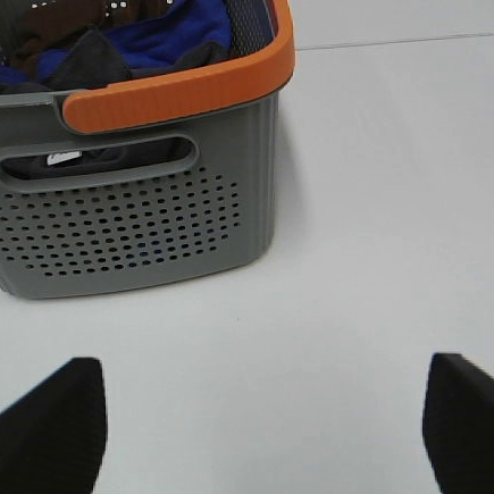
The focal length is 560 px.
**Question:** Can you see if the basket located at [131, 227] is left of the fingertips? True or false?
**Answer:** true

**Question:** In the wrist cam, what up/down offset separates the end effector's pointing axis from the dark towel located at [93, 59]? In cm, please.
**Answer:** 5.2 up

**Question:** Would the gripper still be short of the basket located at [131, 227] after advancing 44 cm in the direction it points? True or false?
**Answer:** false

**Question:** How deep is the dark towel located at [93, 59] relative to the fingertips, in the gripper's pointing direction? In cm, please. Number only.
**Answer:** 39.9

